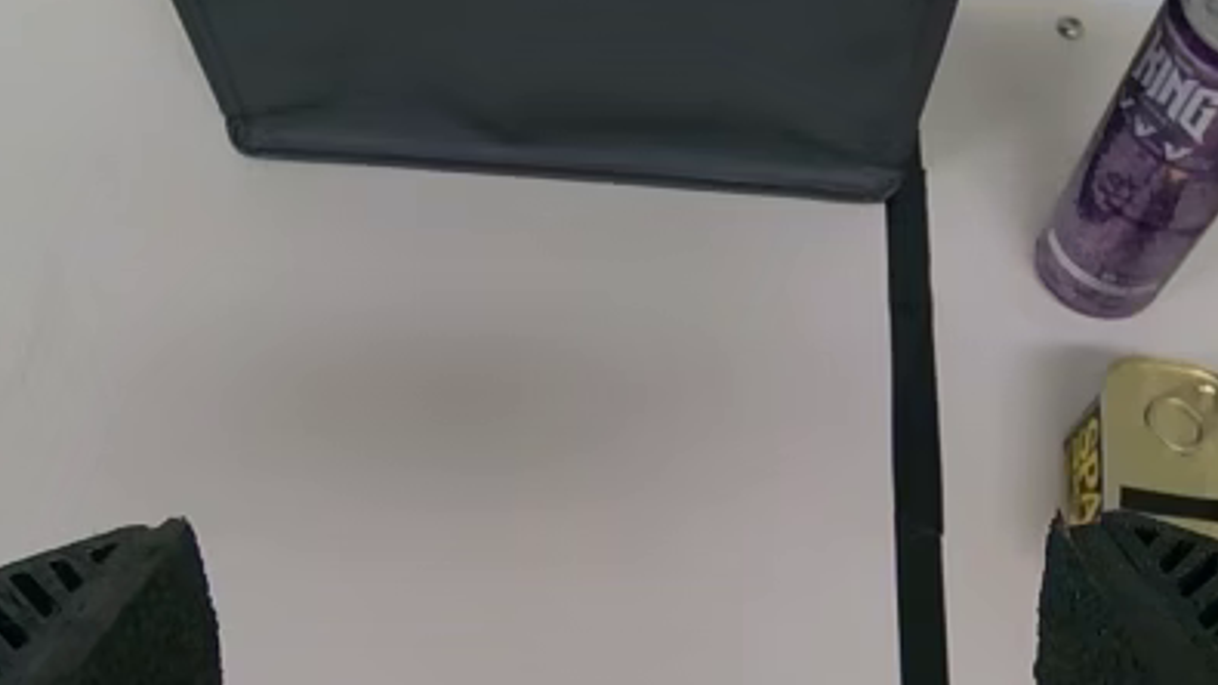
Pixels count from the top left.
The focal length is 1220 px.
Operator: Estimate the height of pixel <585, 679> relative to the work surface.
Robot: about 0 centimetres
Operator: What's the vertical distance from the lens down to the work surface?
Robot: about 43 centimetres
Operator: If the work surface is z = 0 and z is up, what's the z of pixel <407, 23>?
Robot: about 8 centimetres
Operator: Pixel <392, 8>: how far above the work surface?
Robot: about 9 centimetres
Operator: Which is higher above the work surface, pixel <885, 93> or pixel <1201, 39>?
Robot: pixel <1201, 39>
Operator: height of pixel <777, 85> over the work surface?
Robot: about 6 centimetres
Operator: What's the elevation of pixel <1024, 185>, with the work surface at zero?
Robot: about 0 centimetres
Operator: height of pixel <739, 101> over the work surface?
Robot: about 5 centimetres
